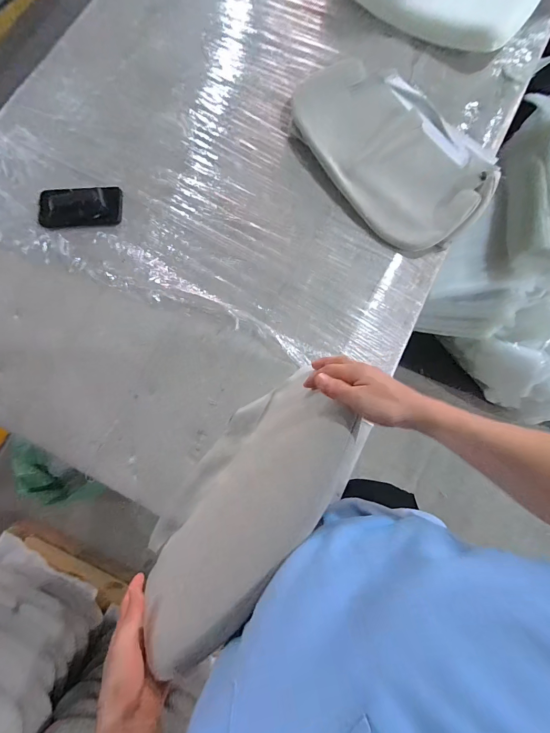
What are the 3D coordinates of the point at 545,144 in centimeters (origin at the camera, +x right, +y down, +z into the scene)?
(78.3, -64.2, 96.3)

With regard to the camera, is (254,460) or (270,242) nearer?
(254,460)

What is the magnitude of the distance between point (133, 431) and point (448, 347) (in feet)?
3.740

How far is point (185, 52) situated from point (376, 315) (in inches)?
29.37

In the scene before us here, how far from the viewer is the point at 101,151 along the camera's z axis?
71.2cm

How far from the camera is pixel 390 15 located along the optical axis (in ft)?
2.437

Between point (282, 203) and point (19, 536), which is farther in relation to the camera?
point (19, 536)

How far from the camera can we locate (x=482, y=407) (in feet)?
4.389

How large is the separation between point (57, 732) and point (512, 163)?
198.8 centimetres

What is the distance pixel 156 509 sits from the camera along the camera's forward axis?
1.877 feet

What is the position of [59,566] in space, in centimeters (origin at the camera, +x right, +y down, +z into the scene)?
(-75.3, 69.8, 116.0)

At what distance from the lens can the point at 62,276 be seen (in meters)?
0.645

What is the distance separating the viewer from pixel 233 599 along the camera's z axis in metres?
0.377

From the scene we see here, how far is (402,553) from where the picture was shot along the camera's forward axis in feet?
0.945

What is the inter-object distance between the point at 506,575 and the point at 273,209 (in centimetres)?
67.3

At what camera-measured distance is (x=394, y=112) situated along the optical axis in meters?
0.704

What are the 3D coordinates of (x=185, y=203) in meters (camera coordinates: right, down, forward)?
(-0.183, -0.335, 0.681)

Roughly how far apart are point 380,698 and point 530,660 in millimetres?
78

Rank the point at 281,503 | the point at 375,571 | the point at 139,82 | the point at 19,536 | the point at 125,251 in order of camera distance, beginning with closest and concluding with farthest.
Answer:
the point at 375,571 < the point at 281,503 < the point at 125,251 < the point at 139,82 < the point at 19,536

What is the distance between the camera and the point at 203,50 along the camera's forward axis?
76.2 cm

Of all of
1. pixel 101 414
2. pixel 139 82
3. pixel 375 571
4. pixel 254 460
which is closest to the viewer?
pixel 375 571

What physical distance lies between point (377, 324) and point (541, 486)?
1.245 feet

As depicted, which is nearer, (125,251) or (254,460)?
(254,460)
